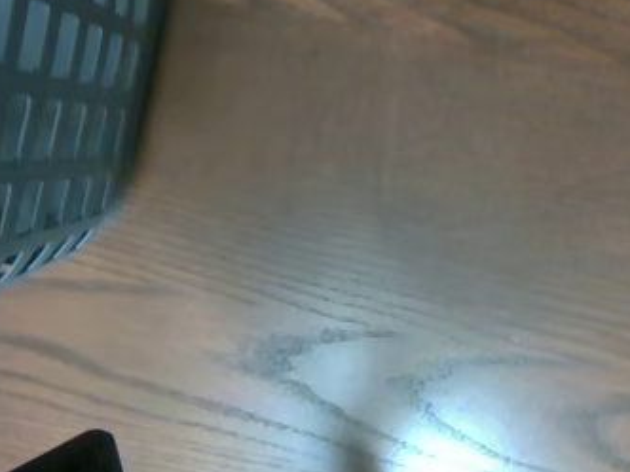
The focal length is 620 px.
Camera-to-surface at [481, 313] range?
15 in
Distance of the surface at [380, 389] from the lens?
15 in
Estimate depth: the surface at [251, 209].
16 in
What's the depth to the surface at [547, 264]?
14 in
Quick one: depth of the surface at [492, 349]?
15 in
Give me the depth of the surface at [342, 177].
15 in
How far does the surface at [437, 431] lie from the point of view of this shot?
15 in
